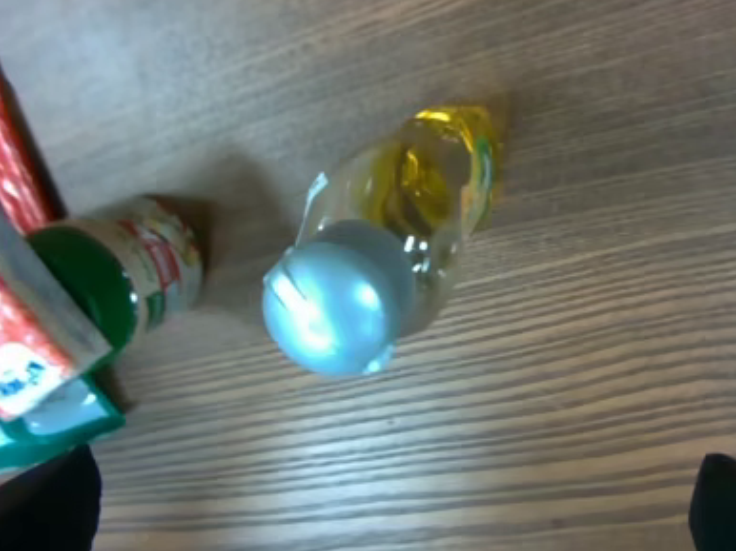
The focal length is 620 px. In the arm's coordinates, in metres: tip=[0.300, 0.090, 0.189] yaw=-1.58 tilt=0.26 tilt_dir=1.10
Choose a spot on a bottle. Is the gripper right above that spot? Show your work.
Bottle: at (359, 283)
Going straight down, the gripper lands at: (498, 201)
Error right in the image ≈ -0.016 m
Error up in the image ≈ 0.018 m (measured in the arm's xy plane; from this camera angle, the point appears below the landing spot)
Image right, in the arm's axes = (cos(yaw), sin(yaw)) = (cos(-1.58), sin(-1.58)) = (-0.009, -1.000)
Image up, in the arm's axes = (-sin(yaw), cos(yaw)) = (1.000, -0.009)
Move = error right × image right + error up × image up = -0.016 × (-0.009, -1.000) + 0.018 × (1.000, -0.009) = (0.018, 0.016) m
Goal = tip + move = (0.300, 0.090) + (0.018, 0.016) = (0.318, 0.106) m
Distance to move = √(0.018² + 0.016²) = 0.024 m
Lined up (within 0.02 m)? 0.024 ≥ 0.02, so no
